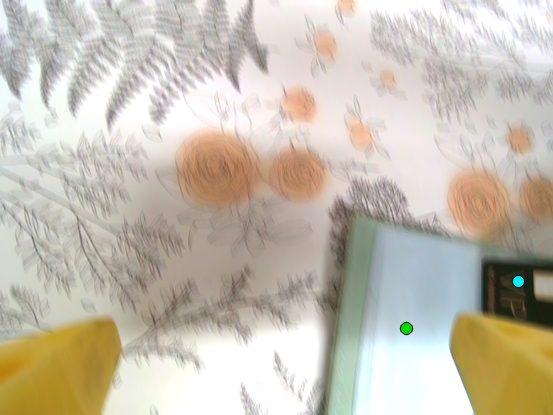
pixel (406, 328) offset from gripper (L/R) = 6.1 cm to the right
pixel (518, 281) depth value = 16.0 cm
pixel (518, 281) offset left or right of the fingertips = 11.3 cm to the right
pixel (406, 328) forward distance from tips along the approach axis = 5.4 cm
